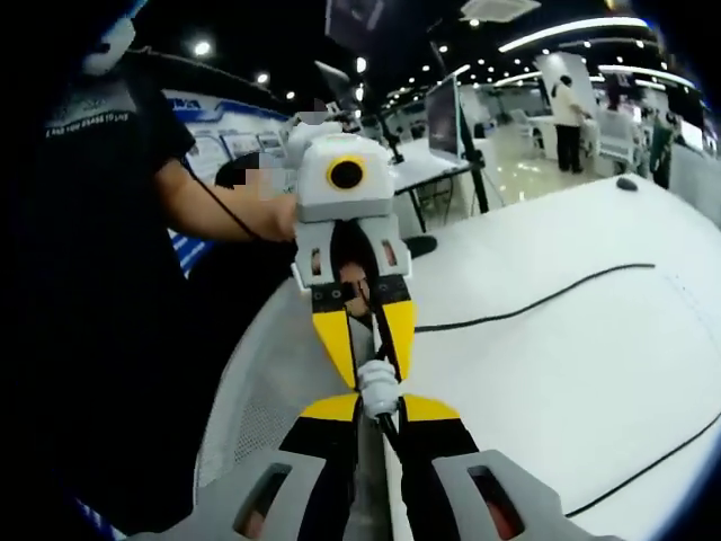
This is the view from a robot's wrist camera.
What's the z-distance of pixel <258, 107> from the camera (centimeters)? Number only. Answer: 223.7
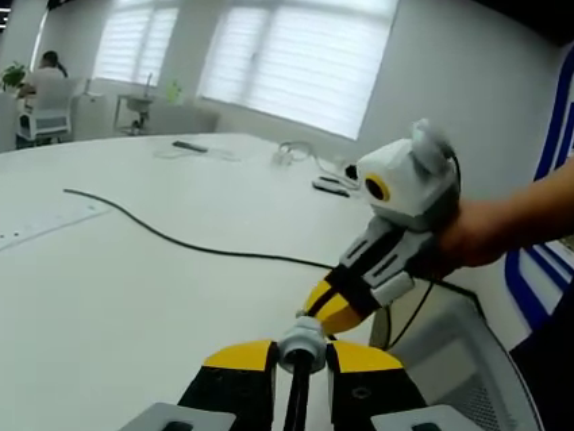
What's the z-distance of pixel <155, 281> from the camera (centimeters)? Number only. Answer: 40.8
